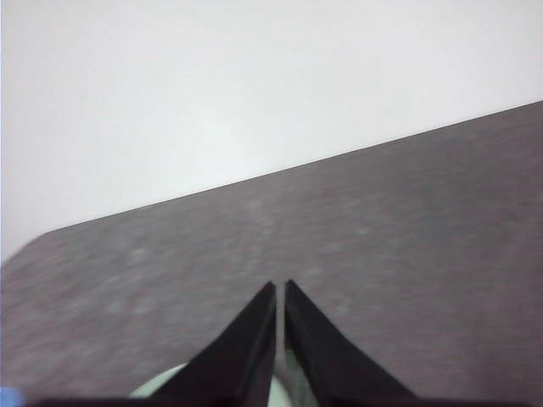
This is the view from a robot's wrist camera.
Please compute the straight-line distance between the point at (196, 231) and the point at (442, 356).
A: 6 centimeters B: 46 centimeters C: 24 centimeters D: 12 centimeters
B
Please compute the straight-line distance between the point at (417, 303) and the point at (439, 75).
A: 85 centimeters B: 61 centimeters C: 43 centimeters D: 119 centimeters
C
Please compute the straight-line distance between the point at (489, 126) and the point at (69, 304).
A: 35 centimeters B: 8 centimeters C: 17 centimeters D: 74 centimeters
D
distance camera the point at (417, 303)
A: 22 centimeters B: 38 centimeters
B
farther from camera: the point at (489, 126) or the point at (187, 392)?
A: the point at (489, 126) B: the point at (187, 392)
A
